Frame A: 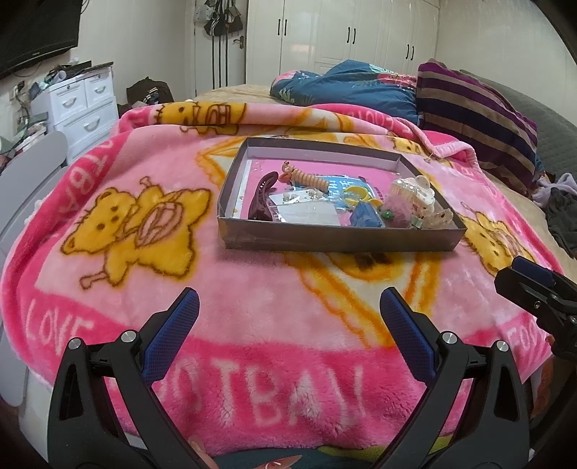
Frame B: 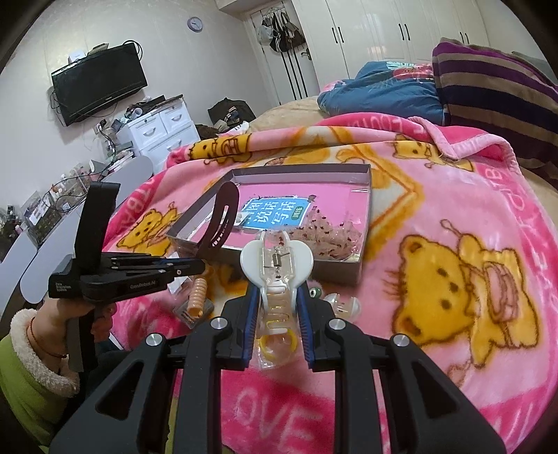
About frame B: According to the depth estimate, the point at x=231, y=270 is 288 millimeters from the camera.
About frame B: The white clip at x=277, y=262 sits 119 millimeters from the camera.
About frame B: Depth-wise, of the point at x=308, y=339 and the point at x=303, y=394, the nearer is the point at x=308, y=339.
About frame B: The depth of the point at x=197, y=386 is 44 millimeters.
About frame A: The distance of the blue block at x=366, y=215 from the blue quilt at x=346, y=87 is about 640 millimeters.
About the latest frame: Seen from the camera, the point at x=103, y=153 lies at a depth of 1098 millimeters.
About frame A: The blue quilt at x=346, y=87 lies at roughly 632 millimeters from the camera.
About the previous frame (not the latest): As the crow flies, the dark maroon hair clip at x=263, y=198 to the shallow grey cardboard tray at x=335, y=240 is 89 millimeters.
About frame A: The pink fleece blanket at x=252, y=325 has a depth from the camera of 162 millimeters.
